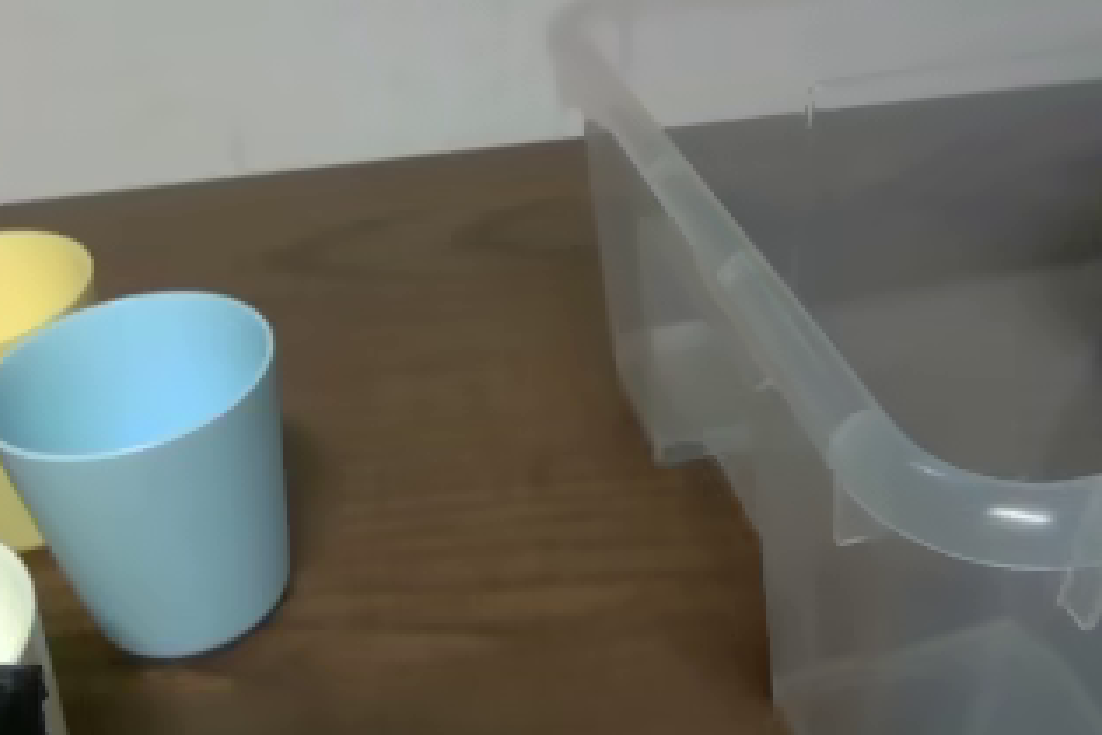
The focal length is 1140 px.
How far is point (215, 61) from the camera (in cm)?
56.9
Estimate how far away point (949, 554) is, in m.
0.167
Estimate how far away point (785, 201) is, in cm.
42.7
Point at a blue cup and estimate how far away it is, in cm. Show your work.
Position in the image: (187, 379)
Endpoints: (118, 304), (154, 655)
Size in pixels = √((154 − 118)² + (655 − 304)²) = 353 px
Real size ≈ 10.0 cm
Distance from the camera = focal length × real size / size in pixels = 1140 × 10.0 / 353 = 32.3 cm
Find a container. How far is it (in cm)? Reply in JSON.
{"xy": [1026, 519], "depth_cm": 16.5}
